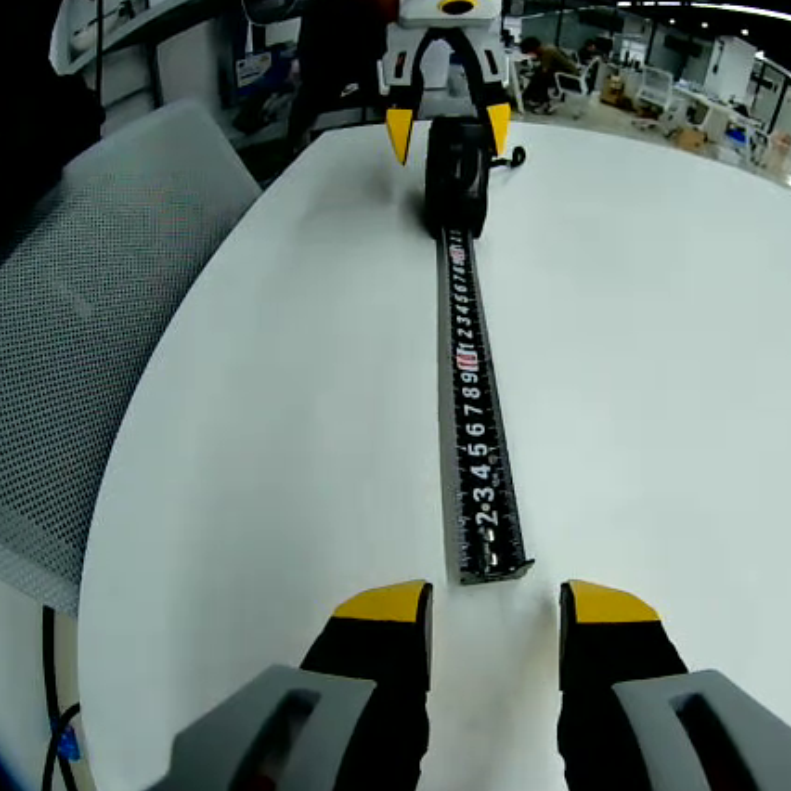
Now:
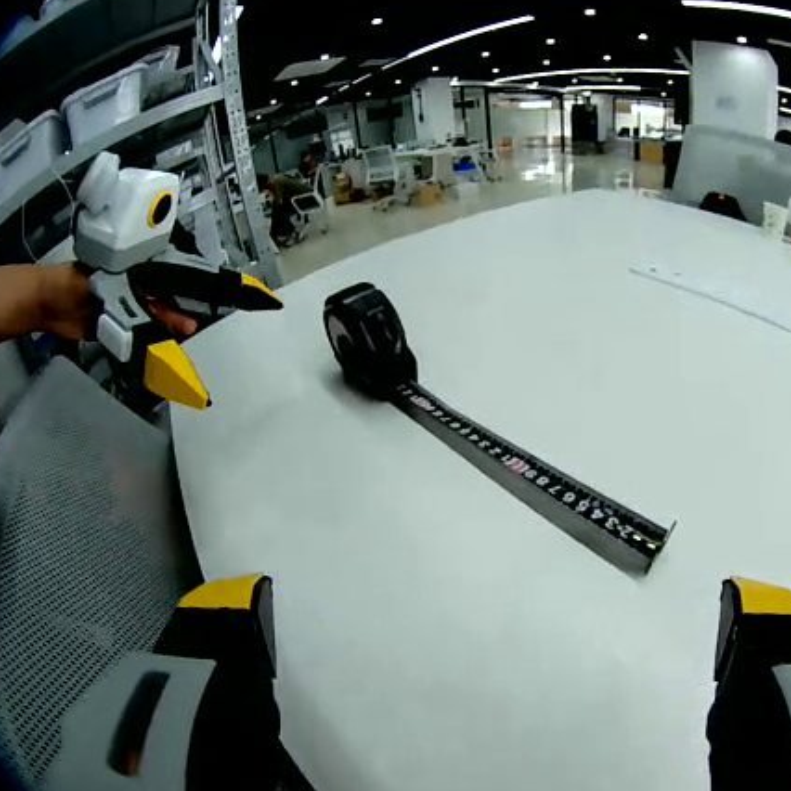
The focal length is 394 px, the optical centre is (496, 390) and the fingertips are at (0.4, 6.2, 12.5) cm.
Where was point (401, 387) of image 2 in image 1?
[455, 231]
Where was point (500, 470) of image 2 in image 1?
[448, 354]
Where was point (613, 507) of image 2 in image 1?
[503, 481]
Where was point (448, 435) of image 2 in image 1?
[445, 294]
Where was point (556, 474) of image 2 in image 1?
[491, 398]
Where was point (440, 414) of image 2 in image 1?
[459, 272]
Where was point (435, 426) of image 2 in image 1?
[445, 279]
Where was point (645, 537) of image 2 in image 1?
[496, 546]
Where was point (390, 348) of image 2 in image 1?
[466, 185]
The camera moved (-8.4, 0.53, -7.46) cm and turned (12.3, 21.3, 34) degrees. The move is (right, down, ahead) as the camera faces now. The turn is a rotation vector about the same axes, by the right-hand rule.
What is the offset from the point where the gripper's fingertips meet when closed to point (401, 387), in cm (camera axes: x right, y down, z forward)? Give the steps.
Same point in image 1: (455, 231)
Lens distortion: small
Without the rotation = (455, 231) rotated by (-12.3, -21.3, -34) degrees = (239, 402)
Parallax in x = 239 - 401 = -162 px
Pixels from centre = 239 - 496 = -257 px
Depth = (focal length * move right - pixels from centre * move ahead) / parallax = (394 * (-8.4) - (-257) * (-7.46)) / (-162) = (-3309.6 - 1917.22) / (-162) = -5226.82 / (-162) = 32.3 cm
Right of the camera = (x - centre x) * depth / focal length = (401 - 496) * 32.3 / 394 = -7.8 cm
Down from the camera = (y - centre y) * depth / focal length = (387 - 390) * 32.3 / 394 = -0.2 cm
From the fingertips = (right, down, depth) - fingertips = (-7.8, -0.2, 32.3) - (0.4, 6.2, 12.5) = (-8.2, -6.4, 19.8) cm
Between the fingers? no
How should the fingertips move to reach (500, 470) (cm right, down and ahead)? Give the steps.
Same point in image 1: (448, 354)
Lens distortion: small
Without the rotation = (448, 354) rotated by (-12.3, -21.3, -34) degrees = (304, 521)
Parallax in x = 304 - 500 = -196 px
Pixels from centre = 304 - 496 = -192 px
Depth = (focal length * move right - pixels from centre * move ahead) / parallax = (394 * (-8.4) - (-192) * (-7.46)) / (-196) = (-3309.6 - 1432.32) / (-196) = -4741.92 / (-196) = 24.2 cm
Right of the camera = (x - centre x) * depth / focal length = (500 - 496) * 24.2 / 394 = 0.2 cm
Down from the camera = (y - centre y) * depth / focal length = (470 - 390) * 24.2 / 394 = 4.9 cm
From the fingertips = (right, down, depth) - fingertips = (0.2, 4.9, 24.2) - (0.4, 6.2, 12.5) = (-0.2, -1.3, 11.7) cm
Between the fingers? no
